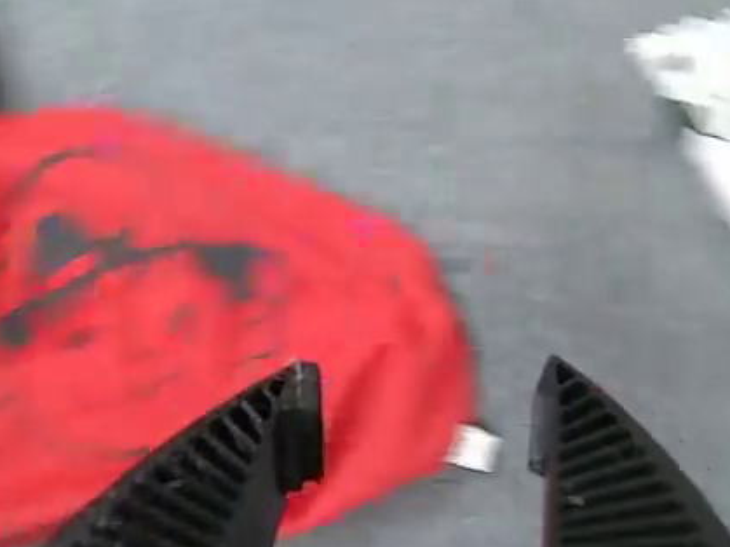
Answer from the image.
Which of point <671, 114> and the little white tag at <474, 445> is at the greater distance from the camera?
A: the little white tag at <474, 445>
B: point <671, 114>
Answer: B
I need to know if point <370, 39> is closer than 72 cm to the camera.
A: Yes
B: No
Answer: A
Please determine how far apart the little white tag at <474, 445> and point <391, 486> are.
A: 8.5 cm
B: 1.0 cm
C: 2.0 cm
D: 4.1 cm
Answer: D
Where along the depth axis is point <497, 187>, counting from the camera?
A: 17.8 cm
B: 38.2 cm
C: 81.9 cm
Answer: B
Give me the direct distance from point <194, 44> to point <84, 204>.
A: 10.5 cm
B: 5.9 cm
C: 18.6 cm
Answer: A
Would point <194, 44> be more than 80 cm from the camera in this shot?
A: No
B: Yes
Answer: A
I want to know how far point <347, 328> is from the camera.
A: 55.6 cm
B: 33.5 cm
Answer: B
